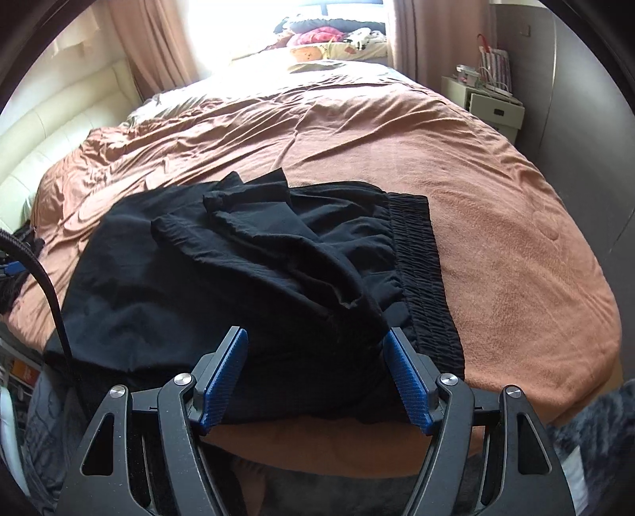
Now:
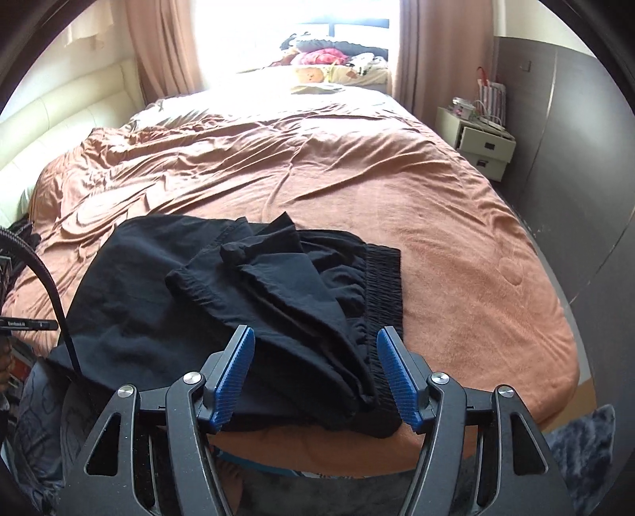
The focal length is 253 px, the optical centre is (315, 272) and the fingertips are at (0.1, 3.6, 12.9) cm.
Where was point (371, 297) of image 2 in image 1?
[401, 246]
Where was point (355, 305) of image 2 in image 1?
[382, 256]
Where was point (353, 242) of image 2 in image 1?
[370, 191]
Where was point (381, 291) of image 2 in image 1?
[411, 240]
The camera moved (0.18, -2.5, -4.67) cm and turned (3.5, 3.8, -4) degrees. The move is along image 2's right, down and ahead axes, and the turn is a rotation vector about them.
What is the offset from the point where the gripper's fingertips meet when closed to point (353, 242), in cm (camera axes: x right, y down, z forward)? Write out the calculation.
Match in image 1: (370, 191)
Lens distortion: too large to triangulate
Estimated depth: about 30.4 cm
Right of the camera = (x - centre x) * depth / focal length = (353 - 315) * 30.4 / 253 = 4.6 cm
Down from the camera = (y - centre y) * depth / focal length = (242 - 272) * 30.4 / 253 = -3.6 cm
From the fingertips = (right, down, depth) - fingertips = (4.6, -3.6, 30.4) - (0.1, 3.6, 12.9) = (4.5, -7.2, 17.5) cm
Between the fingers? no
